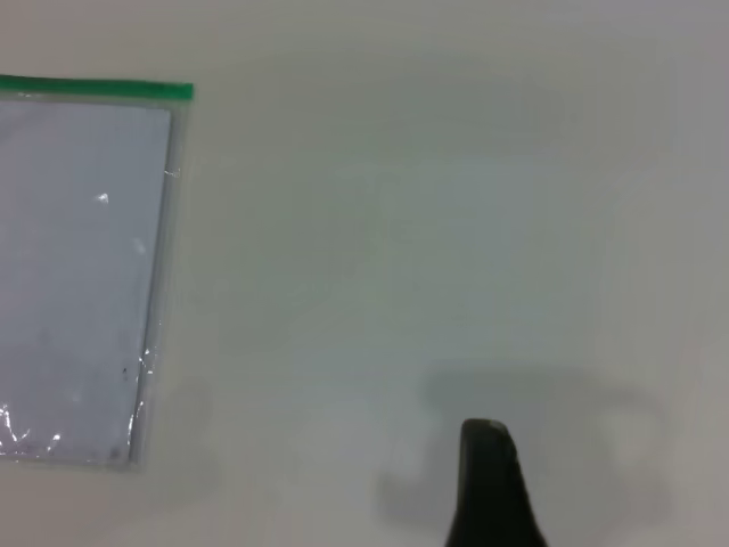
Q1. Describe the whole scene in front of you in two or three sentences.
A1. A clear plastic bag with a green strip along its top edge lies at the left, partly out of view, with something flat and pale grey inside it. The rest of the view is mostly a plain, pale surface with soft shadows on it. A dark, blurry gripper finger reaches in from the bottom edge.

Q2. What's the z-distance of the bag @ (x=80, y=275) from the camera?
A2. around 426 mm

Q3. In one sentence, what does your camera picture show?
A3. It shows a clear, green-topped plastic bag holding something flat and greyish, lying on a plain pale surface, with a dark gripper finger at the bottom edge.

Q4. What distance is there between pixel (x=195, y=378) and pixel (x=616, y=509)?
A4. around 252 mm

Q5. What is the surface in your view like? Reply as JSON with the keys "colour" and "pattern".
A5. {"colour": "pale grey", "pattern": "plain"}

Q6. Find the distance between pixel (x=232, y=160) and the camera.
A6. around 439 mm

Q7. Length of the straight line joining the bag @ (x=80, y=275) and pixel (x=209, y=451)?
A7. around 134 mm

